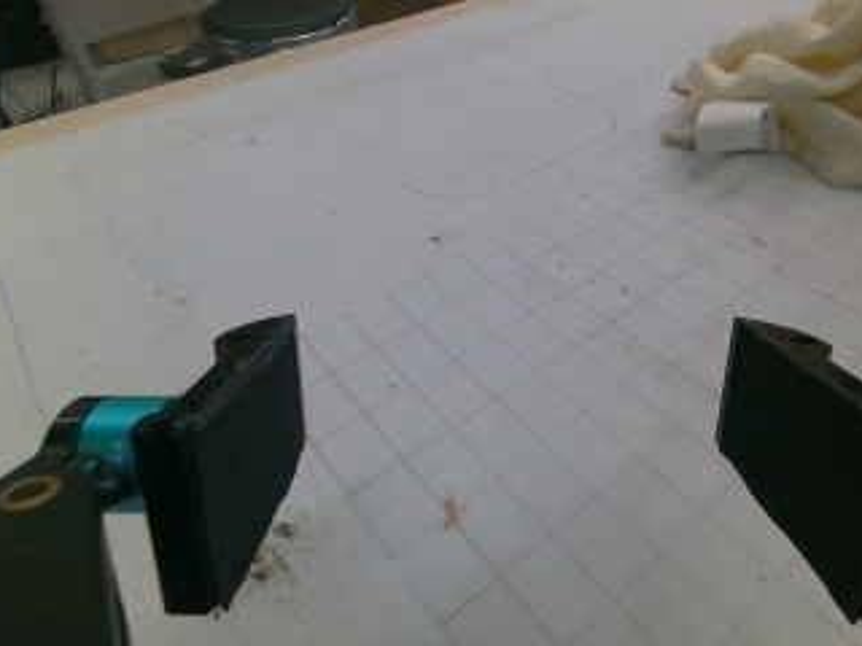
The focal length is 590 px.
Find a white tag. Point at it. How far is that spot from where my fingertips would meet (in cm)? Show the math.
Where the fingertips would meet: at (508, 355), depth: about 11.2 cm
White tag: at (734, 127), depth: about 30.5 cm
Forward = object depth - fingertip depth = 30.5 - 11.2 = 19.3 cm
Right of the fingertips: about 13.7 cm
Down from the fingertips: about -10.8 cm
Total distance = sqrt(forward^2 + right^2 + down^2) = sqrt(19.3^2 + 13.7^2 + (-10.8)^2) = 26.0 cm
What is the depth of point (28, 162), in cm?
34.5
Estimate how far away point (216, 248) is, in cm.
27.4
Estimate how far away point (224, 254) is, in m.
0.271
